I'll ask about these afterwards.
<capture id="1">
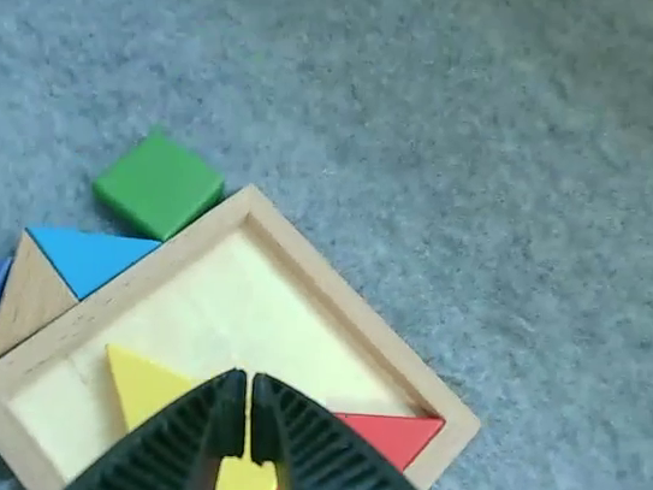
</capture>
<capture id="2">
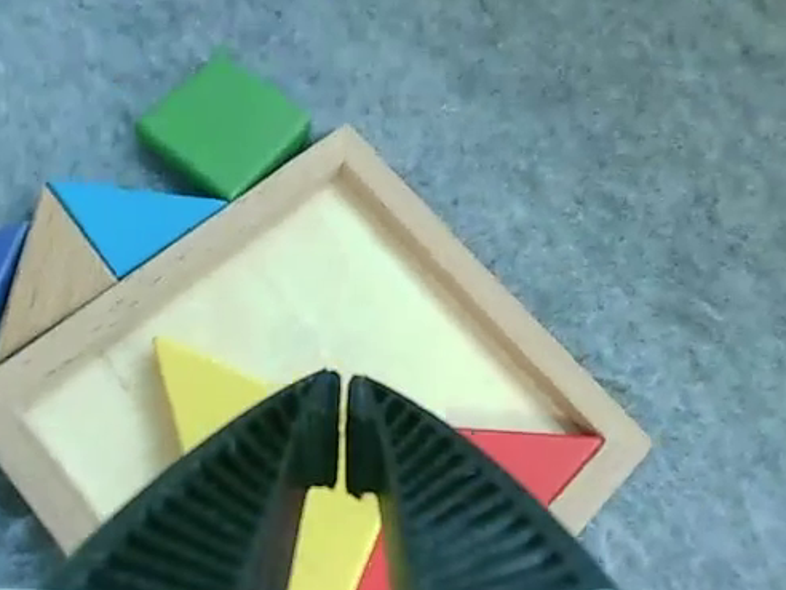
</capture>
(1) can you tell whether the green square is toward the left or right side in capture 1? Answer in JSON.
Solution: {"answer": "left"}
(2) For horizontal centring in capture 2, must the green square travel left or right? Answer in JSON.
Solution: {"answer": "right"}
